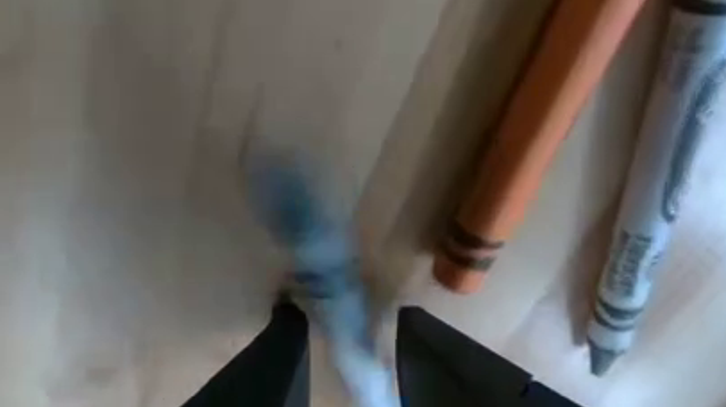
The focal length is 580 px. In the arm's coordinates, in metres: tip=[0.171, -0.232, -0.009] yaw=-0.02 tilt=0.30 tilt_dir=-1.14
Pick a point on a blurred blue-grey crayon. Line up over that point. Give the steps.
Blurred blue-grey crayon: pixel (331, 313)
Going straight down, the gripper lands at: (359, 317)
Offset right in the image ≈ -0.005 m
Offset up in the image ≈ 0.001 m
Image right, in the arm's axes = (cos(yaw), sin(yaw)) = (cos(-0.02), sin(-0.02)) = (1.000, -0.020)
Image up, in the arm's axes = (-sin(yaw), cos(yaw)) = (0.020, 1.000)
Move = offset right * image right + offset up * image up = -0.005 * (1.000, -0.020) + 0.001 * (0.020, 1.000) = (-0.005, 0.001) m
New position = tip + move = (0.171, -0.232) + (-0.005, 0.001) = (0.166, -0.231) m
Distance to move = sqrt((-0.005)^2 + 0.001^2) = 0.005 m
Lined up before moving (within 0.02 m)? 0.005 < 0.02, so yes
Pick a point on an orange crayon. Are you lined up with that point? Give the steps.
Orange crayon: pixel (546, 90)
Going straight down, the gripper lands at: (359, 317)
Offset right in the image ≈ 0.022 m
Offset up in the image ≈ 0.047 m
Image right, in the arm's axes = (cos(yaw), sin(yaw)) = (cos(-0.02), sin(-0.02)) = (1.000, -0.020)
Image up, in the arm's axes = (-sin(yaw), cos(yaw)) = (0.020, 1.000)
Move = offset right * image right + offset up * image up = 0.022 * (1.000, -0.020) + 0.047 * (0.020, 1.000) = (0.023, 0.047) m
New position = tip + move = (0.171, -0.232) + (0.023, 0.047) = (0.194, -0.185) m
Distance to move = sqrt(0.023^2 + 0.047^2) = 0.052 m
Lined up (within 0.02 m)? 0.052 >= 0.02, so no
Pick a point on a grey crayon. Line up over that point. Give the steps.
Grey crayon: pixel (669, 124)
Going straight down, the gripper lands at: (359, 317)
Offset right in the image ≈ 0.044 m
Offset up in the image ≈ 0.041 m
Image right, in the arm's axes = (cos(yaw), sin(yaw)) = (cos(-0.02), sin(-0.02)) = (1.000, -0.020)
Image up, in the arm's axes = (-sin(yaw), cos(yaw)) = (0.020, 1.000)
Move = offset right * image right + offset up * image up = 0.044 * (1.000, -0.020) + 0.041 * (0.020, 1.000) = (0.045, 0.040) m
New position = tip + move = (0.171, -0.232) + (0.045, 0.040) = (0.216, -0.192) m
Distance to move = sqrt(0.045^2 + 0.040^2) = 0.060 m
Lined up before moving (within 0.02 m)? 0.060 >= 0.02, so no
